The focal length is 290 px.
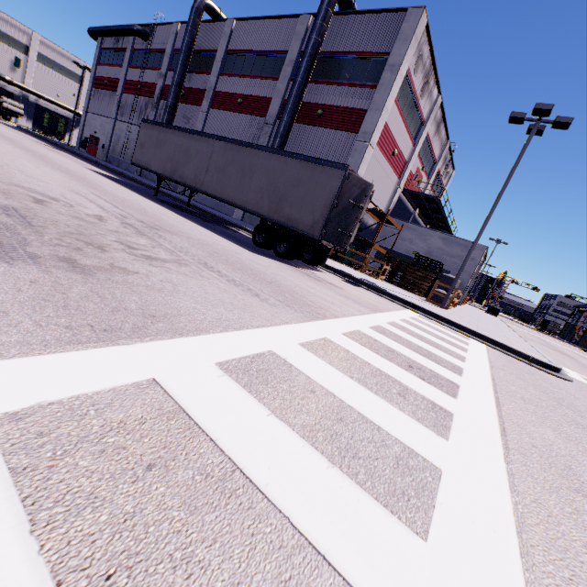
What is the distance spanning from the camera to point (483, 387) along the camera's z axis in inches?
202

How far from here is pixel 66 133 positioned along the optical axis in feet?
189

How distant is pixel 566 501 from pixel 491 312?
144ft

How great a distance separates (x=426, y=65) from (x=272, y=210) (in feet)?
57.2

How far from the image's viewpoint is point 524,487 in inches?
101

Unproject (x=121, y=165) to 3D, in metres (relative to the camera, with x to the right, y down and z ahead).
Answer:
(-19.65, -14.62, 33.53)

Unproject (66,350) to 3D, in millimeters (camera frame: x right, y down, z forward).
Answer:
(-1554, 393, 2010)

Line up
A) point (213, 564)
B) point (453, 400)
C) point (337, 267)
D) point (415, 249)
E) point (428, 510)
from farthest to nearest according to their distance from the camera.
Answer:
point (415, 249) > point (337, 267) > point (453, 400) > point (428, 510) > point (213, 564)

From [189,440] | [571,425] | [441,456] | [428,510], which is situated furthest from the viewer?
[571,425]

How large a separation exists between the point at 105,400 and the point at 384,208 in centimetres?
2601

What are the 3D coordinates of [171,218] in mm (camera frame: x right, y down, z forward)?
(-4420, -2698, 10594)

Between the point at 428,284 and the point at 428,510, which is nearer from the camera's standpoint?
the point at 428,510

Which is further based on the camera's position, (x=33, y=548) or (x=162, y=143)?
(x=162, y=143)

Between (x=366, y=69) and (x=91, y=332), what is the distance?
2254 cm

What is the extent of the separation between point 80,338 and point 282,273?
21.1ft

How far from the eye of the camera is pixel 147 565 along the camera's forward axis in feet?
3.57

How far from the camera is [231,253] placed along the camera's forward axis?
8406 millimetres

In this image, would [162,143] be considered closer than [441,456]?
No

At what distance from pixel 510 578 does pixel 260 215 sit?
12130 mm

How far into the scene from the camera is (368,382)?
3430 mm

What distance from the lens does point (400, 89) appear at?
18.8 meters

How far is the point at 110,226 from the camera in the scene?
5.96 meters

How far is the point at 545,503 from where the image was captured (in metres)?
2.45
